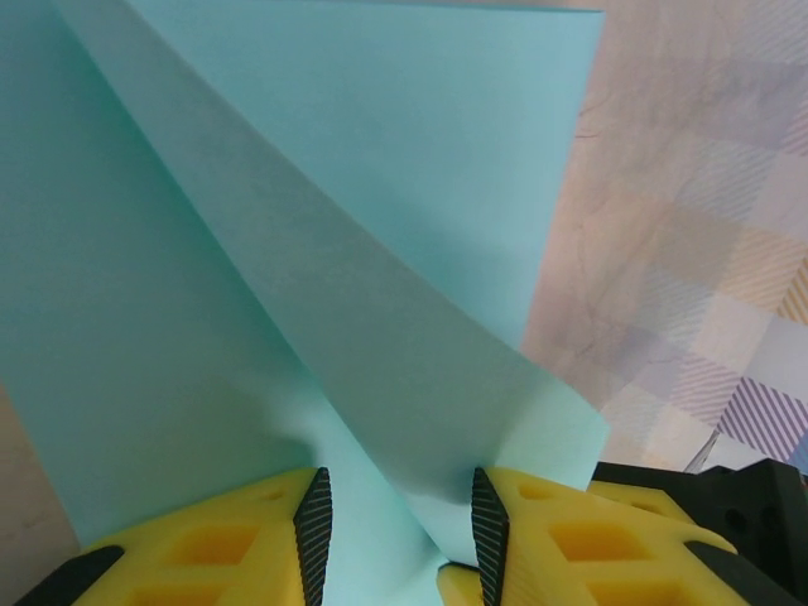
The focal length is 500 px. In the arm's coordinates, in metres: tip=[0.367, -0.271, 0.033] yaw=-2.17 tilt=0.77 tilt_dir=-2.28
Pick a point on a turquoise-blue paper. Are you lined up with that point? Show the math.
Turquoise-blue paper: pixel (366, 154)
Going straight down, the gripper lands at: (401, 492)
Error right in the picture ≈ 0.003 m
Error up in the picture ≈ 0.059 m
Picture right, in the arm's axes = (cos(yaw), sin(yaw)) = (cos(-2.17), sin(-2.17)) = (-0.564, -0.826)
Picture up, in the arm's axes = (-sin(yaw), cos(yaw)) = (0.826, -0.564)
Move = error right * picture right + error up * picture up = 0.003 * (-0.564, -0.826) + 0.059 * (0.826, -0.564) = (0.047, -0.036) m
Goal = tip + move = (0.367, -0.271) + (0.047, -0.036) = (0.414, -0.307) m
Distance to move = sqrt(0.047^2 + (-0.036)^2) = 0.059 m
Lined up (within 0.02 m)? 0.059 >= 0.02, so no
